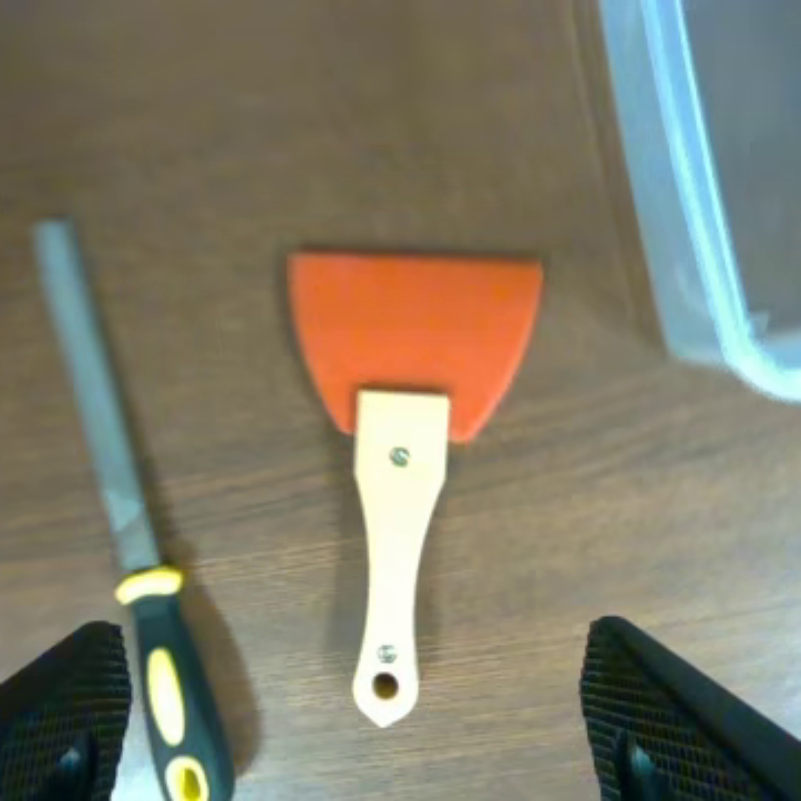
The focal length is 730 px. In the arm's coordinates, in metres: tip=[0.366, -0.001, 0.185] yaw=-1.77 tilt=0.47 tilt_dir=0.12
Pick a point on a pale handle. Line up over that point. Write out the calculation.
Pale handle: pixel (399, 432)
Spot straight below the gripper: (432, 489)
Gap right in the image ≈ -0.012 m
Gap up in the image ≈ 0.021 m
Image right, in the arm's axes = (cos(yaw), sin(yaw)) = (cos(-1.77), sin(-1.77)) = (-0.198, -0.980)
Image up, in the arm's axes = (-sin(yaw), cos(yaw)) = (0.980, -0.198)
Move = gap right × image right + gap up × image up = -0.012 × (-0.198, -0.980) + 0.021 × (0.980, -0.198) = (0.023, 0.008) m
Goal = tip + move = (0.366, -0.001) + (0.023, 0.008) = (0.389, 0.007) m
Distance to move = √(0.023² + 0.008²) = 0.024 m
Lined up to begin with (within 0.02 m)? 0.024 ≥ 0.02, so no
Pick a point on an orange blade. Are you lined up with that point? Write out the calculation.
Orange blade: pixel (410, 321)
Spot straight below the gripper: (432, 489)
Gap right in the image ≈ -0.010 m
Gap up in the image ≈ 0.063 m
Image right, in the arm's axes = (cos(yaw), sin(yaw)) = (cos(-1.77), sin(-1.77)) = (-0.198, -0.980)
Image up, in the arm's axes = (-sin(yaw), cos(yaw)) = (0.980, -0.198)
Move = gap right × image right + gap up × image up = -0.010 × (-0.198, -0.980) + 0.063 × (0.980, -0.198) = (0.064, -0.003) m
Goal = tip + move = (0.366, -0.001) + (0.064, -0.003) = (0.430, -0.004) m
Distance to move = √(0.064² + (-0.003)²) = 0.064 m
Lined up (within 0.02 m)? 0.064 ≥ 0.02, so no
